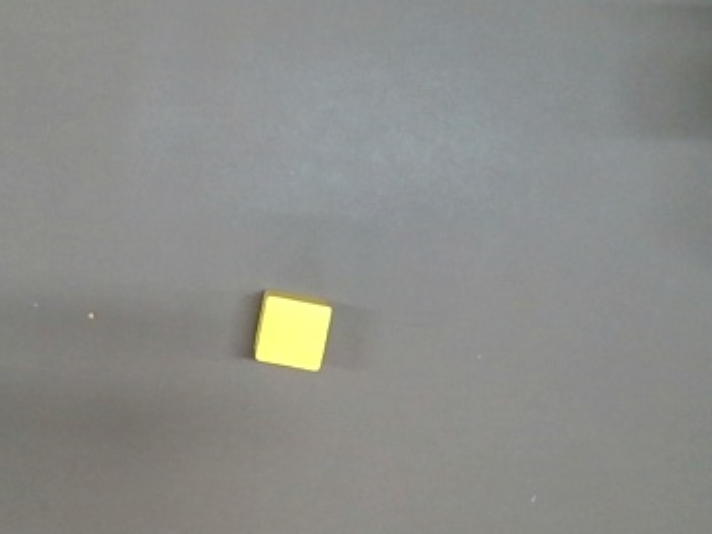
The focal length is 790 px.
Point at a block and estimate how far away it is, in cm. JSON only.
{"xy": [293, 334], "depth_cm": 58.1}
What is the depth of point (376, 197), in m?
0.621
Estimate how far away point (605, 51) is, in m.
0.608
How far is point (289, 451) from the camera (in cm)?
64.3
